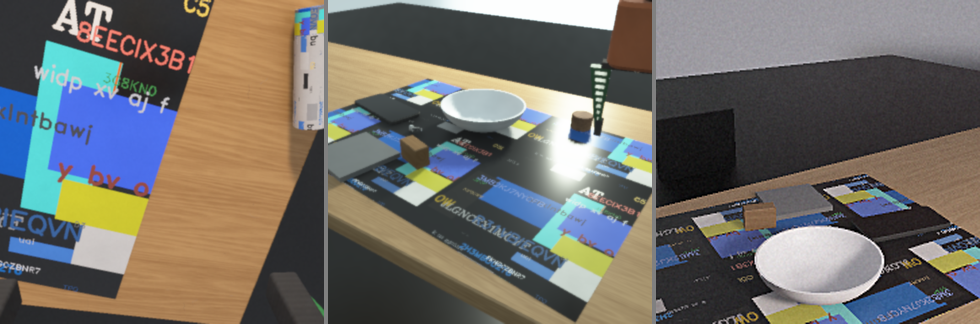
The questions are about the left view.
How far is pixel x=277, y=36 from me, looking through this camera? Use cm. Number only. 19.5
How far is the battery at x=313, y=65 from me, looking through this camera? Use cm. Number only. 18.3
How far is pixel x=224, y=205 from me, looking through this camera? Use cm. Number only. 23.9
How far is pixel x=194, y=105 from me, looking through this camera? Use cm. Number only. 20.8
